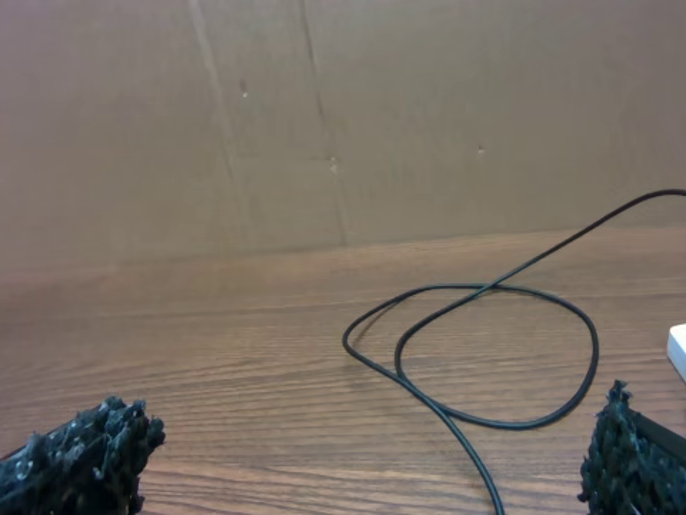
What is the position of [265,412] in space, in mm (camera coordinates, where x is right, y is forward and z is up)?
(-63, 384, -127)

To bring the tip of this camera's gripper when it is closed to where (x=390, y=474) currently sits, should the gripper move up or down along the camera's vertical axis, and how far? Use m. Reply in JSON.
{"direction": "down", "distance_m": 0.108}

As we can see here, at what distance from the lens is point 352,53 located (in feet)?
1.83

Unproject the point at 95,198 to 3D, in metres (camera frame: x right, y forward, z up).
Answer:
(-0.378, 0.732, 0.091)

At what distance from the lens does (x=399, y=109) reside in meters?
0.57

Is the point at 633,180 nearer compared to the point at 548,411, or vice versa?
the point at 548,411

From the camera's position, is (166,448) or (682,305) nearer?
(166,448)

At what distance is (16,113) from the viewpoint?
700 millimetres

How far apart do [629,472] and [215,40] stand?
2.081 feet

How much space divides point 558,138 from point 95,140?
63.5 centimetres

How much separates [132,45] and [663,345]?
68.8 centimetres

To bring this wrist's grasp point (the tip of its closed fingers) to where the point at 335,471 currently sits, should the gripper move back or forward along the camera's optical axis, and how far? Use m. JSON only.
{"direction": "forward", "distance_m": 0.221}

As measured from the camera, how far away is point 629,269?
0.47 meters

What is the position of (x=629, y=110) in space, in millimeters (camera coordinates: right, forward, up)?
(331, 510, 169)

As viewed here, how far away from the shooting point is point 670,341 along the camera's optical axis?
33.1cm

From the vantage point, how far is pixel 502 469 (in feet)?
0.95

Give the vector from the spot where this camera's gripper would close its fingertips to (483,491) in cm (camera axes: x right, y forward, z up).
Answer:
(8.1, 18.4, -10.9)

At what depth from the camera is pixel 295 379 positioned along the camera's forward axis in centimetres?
41.5

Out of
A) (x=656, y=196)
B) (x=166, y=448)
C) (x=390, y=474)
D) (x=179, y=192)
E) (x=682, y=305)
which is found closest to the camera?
(x=390, y=474)

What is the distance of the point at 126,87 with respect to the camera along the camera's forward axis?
2.112ft

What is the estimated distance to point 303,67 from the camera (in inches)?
22.74

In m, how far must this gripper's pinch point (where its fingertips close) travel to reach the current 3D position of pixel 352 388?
0.30

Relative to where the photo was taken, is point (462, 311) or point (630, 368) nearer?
point (630, 368)

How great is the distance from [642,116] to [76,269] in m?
0.85

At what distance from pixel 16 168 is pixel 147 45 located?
1.025 ft

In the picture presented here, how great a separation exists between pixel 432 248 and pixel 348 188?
0.14m

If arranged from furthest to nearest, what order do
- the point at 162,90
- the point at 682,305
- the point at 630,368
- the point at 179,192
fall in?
the point at 179,192
the point at 162,90
the point at 682,305
the point at 630,368
